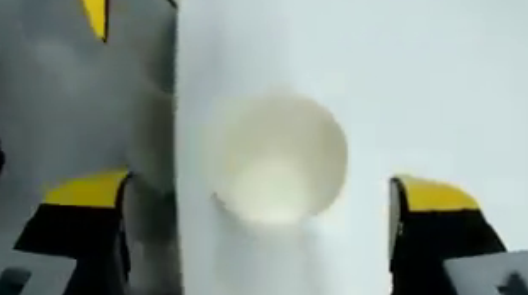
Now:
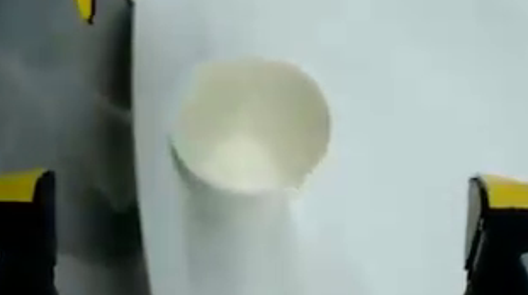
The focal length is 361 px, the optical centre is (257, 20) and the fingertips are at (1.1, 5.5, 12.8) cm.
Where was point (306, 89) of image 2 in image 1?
[323, 123]
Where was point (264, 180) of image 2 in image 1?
[286, 212]
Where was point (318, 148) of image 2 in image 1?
[335, 183]
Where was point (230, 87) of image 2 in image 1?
[254, 120]
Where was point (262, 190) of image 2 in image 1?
[284, 222]
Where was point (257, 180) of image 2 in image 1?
[280, 212]
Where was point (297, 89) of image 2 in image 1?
[315, 124]
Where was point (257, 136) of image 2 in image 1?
[277, 168]
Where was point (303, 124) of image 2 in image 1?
[320, 159]
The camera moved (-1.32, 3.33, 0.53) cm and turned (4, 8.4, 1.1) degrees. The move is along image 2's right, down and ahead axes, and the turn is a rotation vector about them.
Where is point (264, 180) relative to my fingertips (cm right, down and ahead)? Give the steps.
Same point in image 1: (286, 212)
Lens distortion: too large to triangulate
Estimated depth ≈ 14.0 cm
Right of the camera ≈ 0.3 cm
Down from the camera ≈ 6.7 cm
From the fingertips = (right, down, depth) - fingertips = (0.3, 6.7, 14.0) - (1.1, 5.5, 12.8) = (-0.8, 1.2, 1.2) cm
Between the fingers? maybe
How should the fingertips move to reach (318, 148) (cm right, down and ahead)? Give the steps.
Same point in image 1: (335, 183)
Lens distortion: too large to triangulate
Estimated depth ≈ 15.1 cm
Right of the camera ≈ 2.7 cm
Down from the camera ≈ 5.6 cm
From the fingertips = (right, down, depth) - fingertips = (2.7, 5.6, 15.1) - (1.1, 5.5, 12.8) = (1.6, 0.1, 2.3) cm
Between the fingers? no
